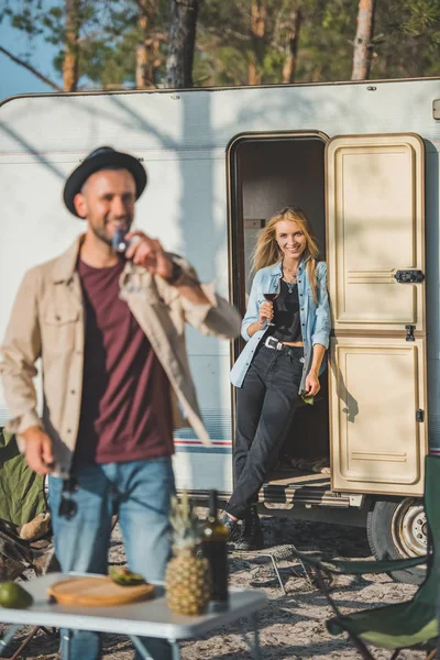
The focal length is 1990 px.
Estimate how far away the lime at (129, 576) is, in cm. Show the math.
Opposite edges: (113, 567), (143, 584)
Actual size ≈ 10.0 cm
Size in the image = √((143 − 113)² + (584 − 567)²) = 34 px
Distance from the camera = focal length × actual size / size in the image = 1990 × 10.0 / 34 = 585.3 cm
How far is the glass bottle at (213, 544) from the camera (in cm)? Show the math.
Opposite edges: (214, 491), (216, 611)
Actual size ≈ 34.9 cm
Size in the image = √((216 − 214)² + (611 − 491)²) = 120 px
Distance from the camera = focal length × actual size / size in the image = 1990 × 34.9 / 120 = 578.8 cm
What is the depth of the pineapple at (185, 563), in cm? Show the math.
Opposite edges: (186, 494), (185, 616)
Actual size ≈ 33.5 cm
Size in the image = √((186 − 185)² + (616 − 494)²) = 122 px
Distance from the camera = focal length × actual size / size in the image = 1990 × 33.5 / 122 = 546.4 cm
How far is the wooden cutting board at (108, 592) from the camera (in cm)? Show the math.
Opposite edges: (48, 591), (154, 591)
Actual size ≈ 30.2 cm
Size in the image = 154 − 48 = 106 px
Distance from the camera = focal length × actual size / size in the image = 1990 × 30.2 / 106 = 567.0 cm
